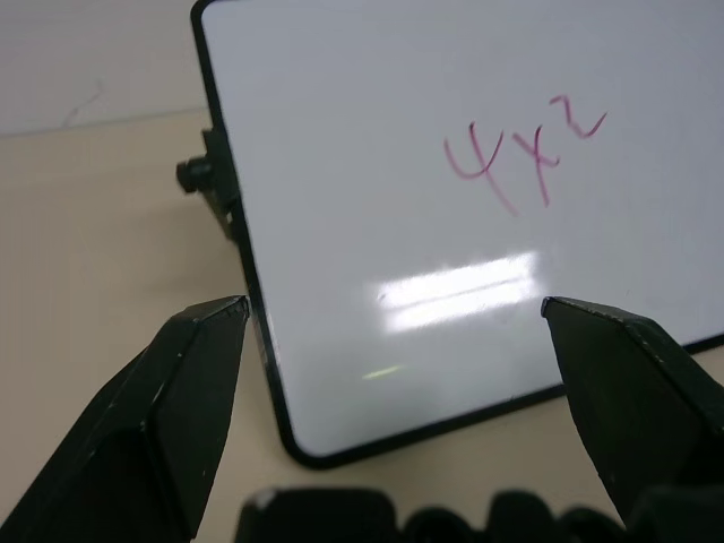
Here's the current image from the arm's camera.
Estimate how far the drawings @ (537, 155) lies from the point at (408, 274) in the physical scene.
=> 0.08m
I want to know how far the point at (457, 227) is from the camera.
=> 0.18m
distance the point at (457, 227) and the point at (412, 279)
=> 0.03m
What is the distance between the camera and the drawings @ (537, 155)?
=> 0.20m
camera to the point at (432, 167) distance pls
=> 0.19m
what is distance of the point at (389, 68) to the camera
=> 0.20m
